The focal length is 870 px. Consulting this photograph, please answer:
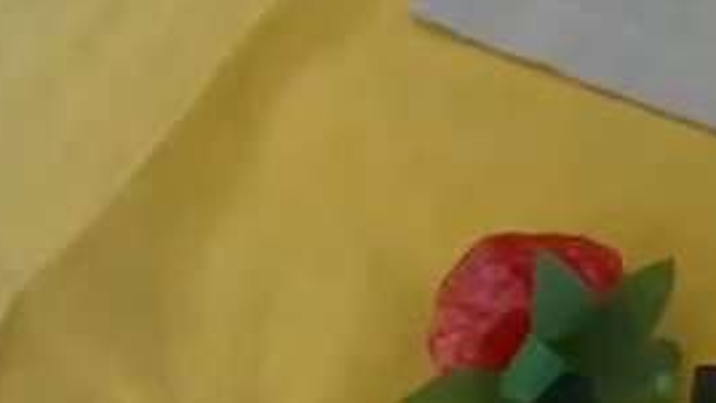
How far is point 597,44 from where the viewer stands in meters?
0.158

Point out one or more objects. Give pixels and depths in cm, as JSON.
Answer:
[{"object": "red toy strawberry", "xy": [516, 300], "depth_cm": 10.7}, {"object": "yellow cloth", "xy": [84, 260], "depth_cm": 19.4}]

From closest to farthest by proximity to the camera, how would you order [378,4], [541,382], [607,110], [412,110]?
1. [541,382]
2. [607,110]
3. [412,110]
4. [378,4]

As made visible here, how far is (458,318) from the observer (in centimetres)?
11.1

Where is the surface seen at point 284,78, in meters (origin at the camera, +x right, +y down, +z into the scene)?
(-0.014, -0.026, 0.195)

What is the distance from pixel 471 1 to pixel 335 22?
0.032m

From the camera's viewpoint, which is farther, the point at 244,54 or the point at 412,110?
the point at 244,54

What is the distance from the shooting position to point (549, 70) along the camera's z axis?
161mm

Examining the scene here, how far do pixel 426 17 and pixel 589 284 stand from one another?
0.091 meters

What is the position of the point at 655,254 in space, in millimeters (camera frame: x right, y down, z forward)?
(47, 8, 131)

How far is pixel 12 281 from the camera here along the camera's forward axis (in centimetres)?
20.1

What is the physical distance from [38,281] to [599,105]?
0.122m

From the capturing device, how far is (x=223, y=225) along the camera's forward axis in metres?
0.180

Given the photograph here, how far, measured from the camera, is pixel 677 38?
0.150 metres

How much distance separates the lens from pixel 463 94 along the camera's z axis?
0.551 ft

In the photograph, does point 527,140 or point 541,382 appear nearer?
point 541,382

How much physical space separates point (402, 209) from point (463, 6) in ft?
0.157

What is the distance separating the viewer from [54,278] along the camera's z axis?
0.641ft
